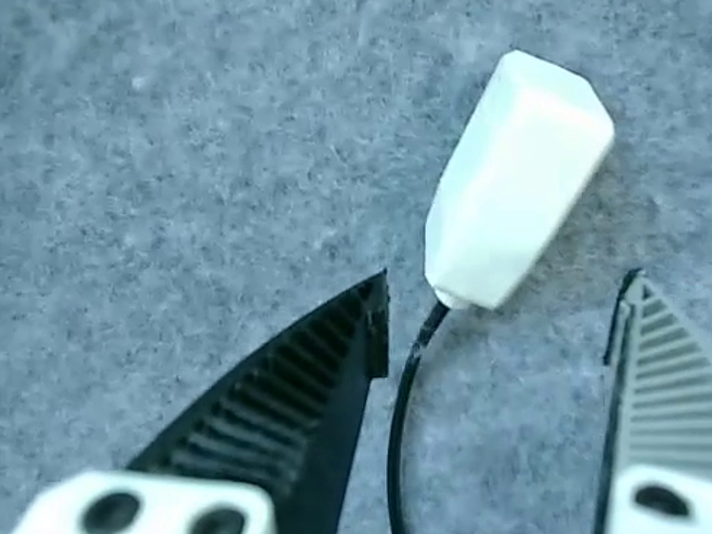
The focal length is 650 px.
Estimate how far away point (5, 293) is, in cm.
19.6
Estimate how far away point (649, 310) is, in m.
0.114
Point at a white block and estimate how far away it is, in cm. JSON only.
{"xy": [520, 177], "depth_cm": 12.8}
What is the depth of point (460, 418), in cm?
18.2
